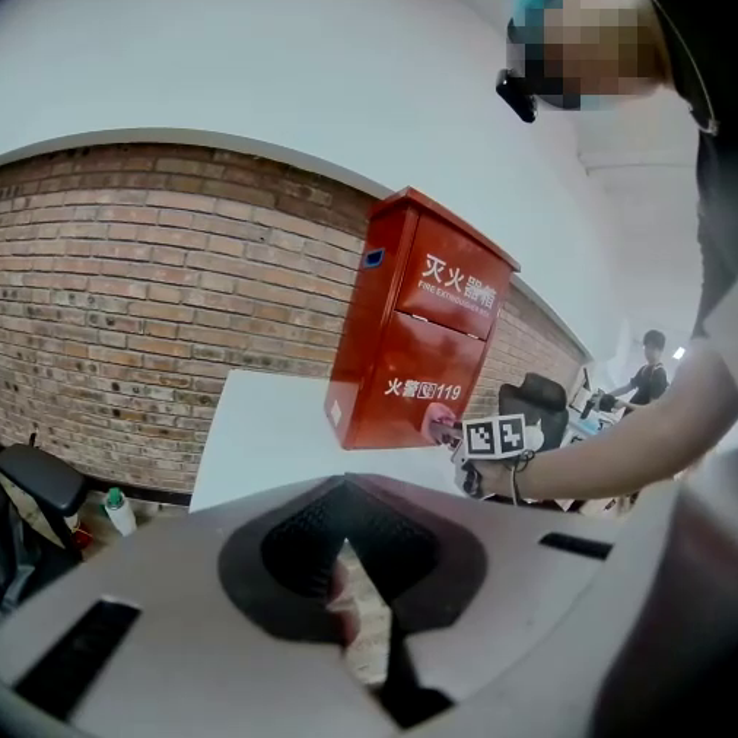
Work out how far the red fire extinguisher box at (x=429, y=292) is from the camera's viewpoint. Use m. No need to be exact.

roughly 0.39 meters

